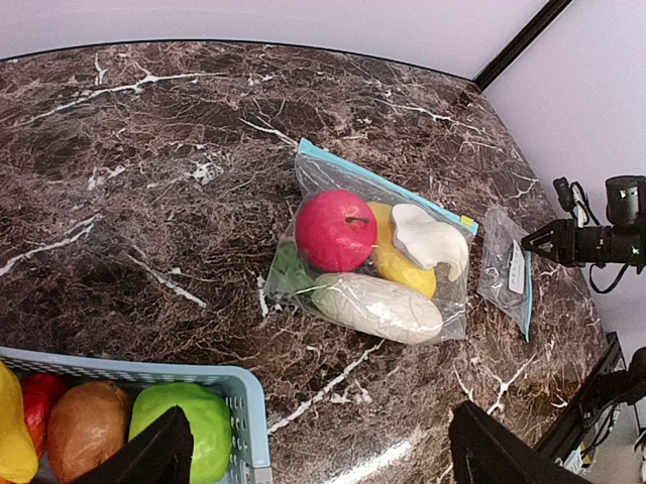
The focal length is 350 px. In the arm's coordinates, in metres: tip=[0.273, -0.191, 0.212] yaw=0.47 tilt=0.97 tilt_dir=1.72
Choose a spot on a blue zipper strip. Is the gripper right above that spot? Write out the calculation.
Blue zipper strip: pixel (306, 148)
Spot straight below the gripper: (238, 416)
Gap right in the image ~ 0.058 m
Gap up in the image ~ 0.260 m
Image right, in the arm's axes = (cos(yaw), sin(yaw)) = (cos(0.47), sin(0.47)) = (0.892, 0.453)
Image up, in the arm's axes = (-sin(yaw), cos(yaw)) = (-0.453, 0.892)
Move = gap right * image right + gap up * image up = 0.058 * (0.892, 0.453) + 0.260 * (-0.453, 0.892) = (-0.066, 0.258) m
Goal = tip + move = (0.273, -0.191) + (-0.066, 0.258) = (0.207, 0.067) m
Length of the move = sqrt((-0.066)**2 + 0.258**2) = 0.266 m
Lined up (within 0.02 m)? 0.266 >= 0.02, so no
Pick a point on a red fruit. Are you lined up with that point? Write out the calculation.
Red fruit: pixel (335, 222)
Spot straight below the gripper: (238, 416)
Gap right in the image ~ 0.077 m
Gap up in the image ~ 0.160 m
Image right, in the arm's axes = (cos(yaw), sin(yaw)) = (cos(0.47), sin(0.47)) = (0.892, 0.453)
Image up, in the arm's axes = (-sin(yaw), cos(yaw)) = (-0.453, 0.892)
Move = gap right * image right + gap up * image up = 0.077 * (0.892, 0.453) + 0.160 * (-0.453, 0.892) = (-0.004, 0.178) m
Goal = tip + move = (0.273, -0.191) + (-0.004, 0.178) = (0.269, -0.013) m
Length of the move = sqrt((-0.004)**2 + 0.178**2) = 0.178 m
Lined up (within 0.02 m)? 0.178 >= 0.02, so no
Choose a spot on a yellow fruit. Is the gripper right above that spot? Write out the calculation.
Yellow fruit: pixel (394, 266)
Spot straight below the gripper: (238, 416)
Gap right in the image ~ 0.147 m
Gap up in the image ~ 0.136 m
Image right, in the arm's axes = (cos(yaw), sin(yaw)) = (cos(0.47), sin(0.47)) = (0.892, 0.453)
Image up, in the arm's axes = (-sin(yaw), cos(yaw)) = (-0.453, 0.892)
Move = gap right * image right + gap up * image up = 0.147 * (0.892, 0.453) + 0.136 * (-0.453, 0.892) = (0.070, 0.188) m
Goal = tip + move = (0.273, -0.191) + (0.070, 0.188) = (0.343, -0.003) m
Length of the move = sqrt(0.070**2 + 0.188**2) = 0.201 m
Lined up (within 0.02 m)? 0.201 >= 0.02, so no
